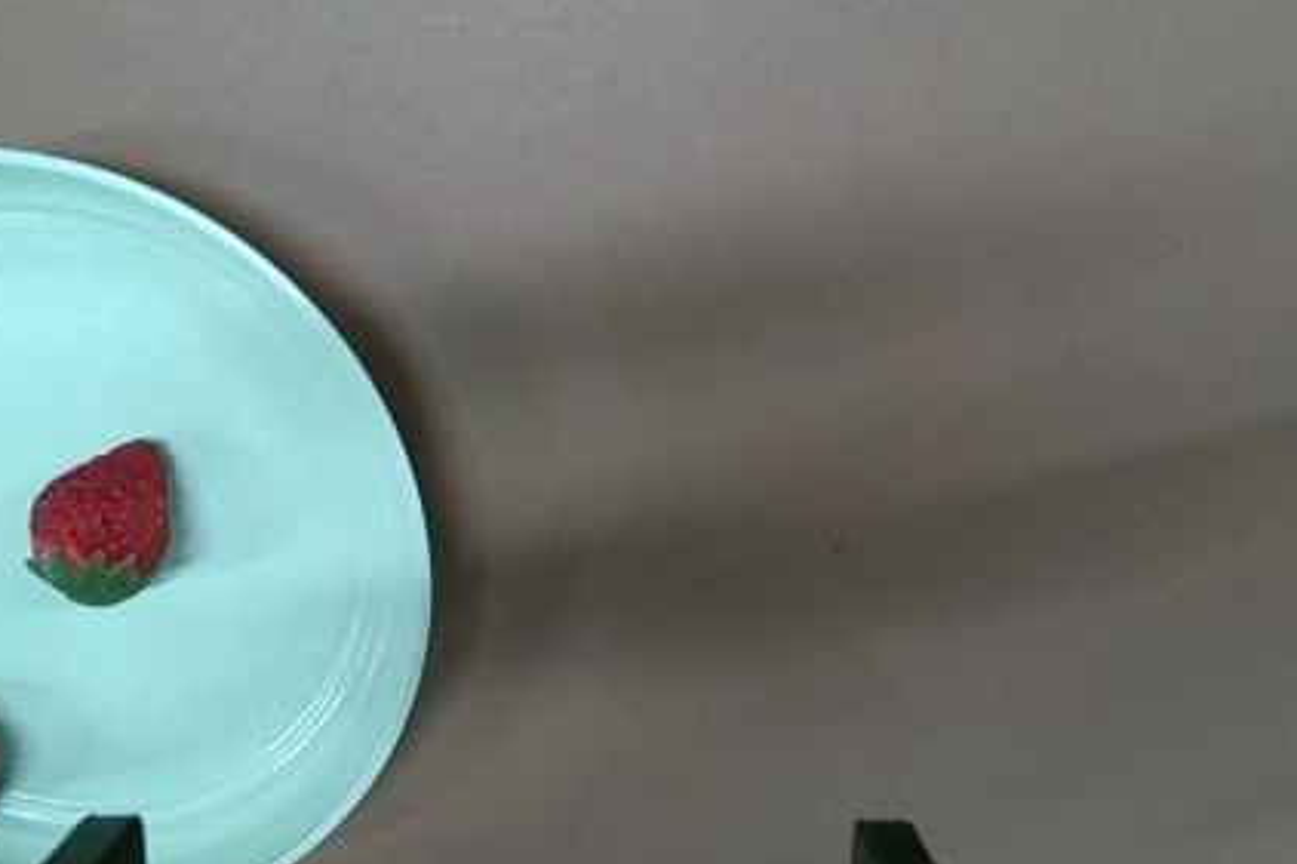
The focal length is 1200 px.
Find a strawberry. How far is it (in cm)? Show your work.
Pixel: (99, 533)
Edge pixels: (98, 459), (98, 604)
Size in pixels = 604 - 459 = 145 px
Physical size ≈ 3.4 cm
Distance from the camera = focal length * physical size / size in pixels = 1200 * 3.4 / 145 = 28.1 cm
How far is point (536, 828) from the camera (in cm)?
32.1
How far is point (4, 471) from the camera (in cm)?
29.7
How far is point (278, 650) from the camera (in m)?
0.303
